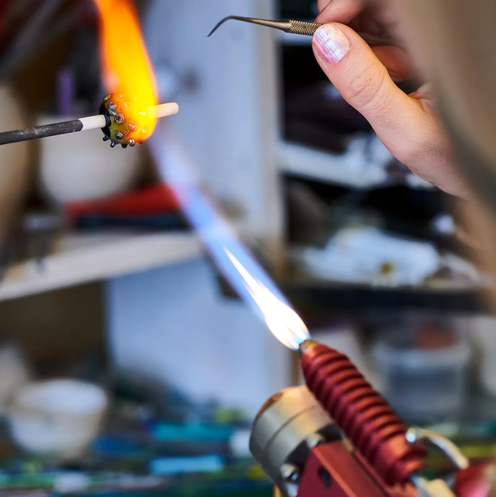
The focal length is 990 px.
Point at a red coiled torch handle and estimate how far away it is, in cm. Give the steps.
Position in the image: (361, 413)
Edges: (304, 343), (410, 475)
Span in the image = sqrt((410 - 304)^2 + (475 - 343)^2) = 169 px
Physical span ≈ 8.6 cm
Depth = focal length * physical span / span in the image = 990 * 8.6 / 169 = 50.4 cm
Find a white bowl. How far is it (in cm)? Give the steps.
Position in the image: (57, 416)
Edges: (9, 425), (106, 407)
Span in the image = sqrt((106 - 9)^2 + (425 - 407)^2) = 99 px
Physical span ≈ 10.4 cm
Depth = focal length * physical span / span in the image = 990 * 10.4 / 99 = 104.0 cm
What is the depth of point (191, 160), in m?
1.21
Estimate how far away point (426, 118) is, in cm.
54.8
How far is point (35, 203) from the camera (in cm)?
121.3
